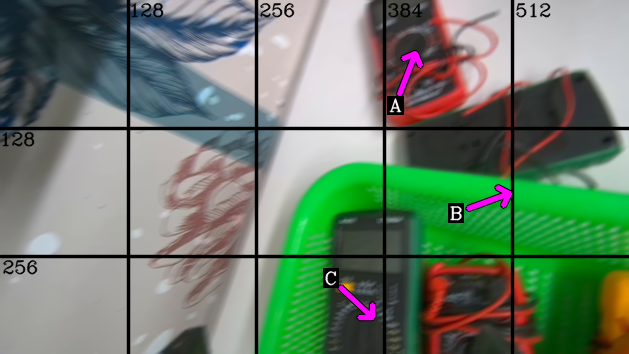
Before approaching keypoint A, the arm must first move 8.8 cm to the right and 6.0 cm up.
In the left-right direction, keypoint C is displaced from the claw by 2.7 cm to the right.
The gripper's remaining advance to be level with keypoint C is 9.8 cm.
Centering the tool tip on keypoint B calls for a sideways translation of 11.7 cm to the right.
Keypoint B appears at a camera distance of 19.6 cm.
